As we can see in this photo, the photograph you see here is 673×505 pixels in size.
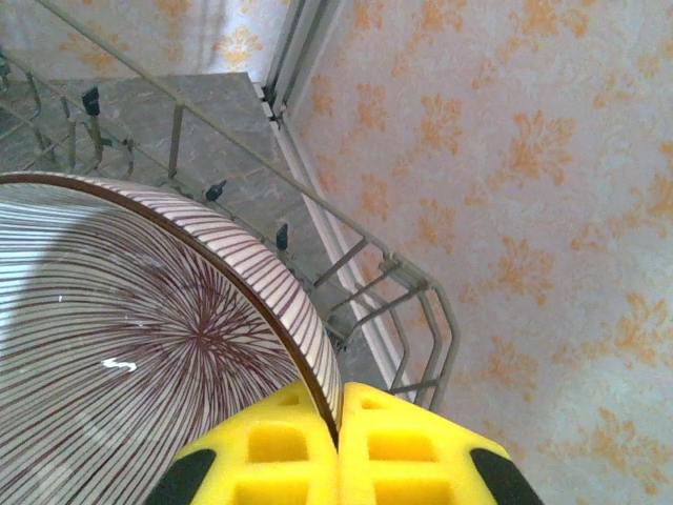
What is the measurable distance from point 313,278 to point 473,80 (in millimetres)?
234

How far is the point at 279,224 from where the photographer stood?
0.433 m

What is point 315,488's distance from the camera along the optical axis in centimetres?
5.4

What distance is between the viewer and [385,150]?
42.2 centimetres

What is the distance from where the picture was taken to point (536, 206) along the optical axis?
30.0 centimetres

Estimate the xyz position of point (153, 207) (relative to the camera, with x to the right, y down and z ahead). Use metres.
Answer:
(-0.034, -0.007, 0.073)

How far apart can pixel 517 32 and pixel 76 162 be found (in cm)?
38.0

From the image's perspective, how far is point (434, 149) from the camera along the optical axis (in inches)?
14.47

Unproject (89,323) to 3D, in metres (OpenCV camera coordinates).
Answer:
(-0.078, 0.023, 0.126)

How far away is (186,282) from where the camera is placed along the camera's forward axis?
125 millimetres

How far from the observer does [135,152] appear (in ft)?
1.319

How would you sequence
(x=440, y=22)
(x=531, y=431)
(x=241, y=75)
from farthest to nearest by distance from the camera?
(x=241, y=75) > (x=531, y=431) > (x=440, y=22)

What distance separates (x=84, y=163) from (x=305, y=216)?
0.216 m

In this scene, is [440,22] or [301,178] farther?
[301,178]

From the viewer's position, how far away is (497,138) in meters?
0.312

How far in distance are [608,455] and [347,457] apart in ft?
1.092

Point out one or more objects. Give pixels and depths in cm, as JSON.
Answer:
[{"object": "rack wall", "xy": [421, 305], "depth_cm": 43.5}]

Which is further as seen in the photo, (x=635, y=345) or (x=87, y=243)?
(x=635, y=345)
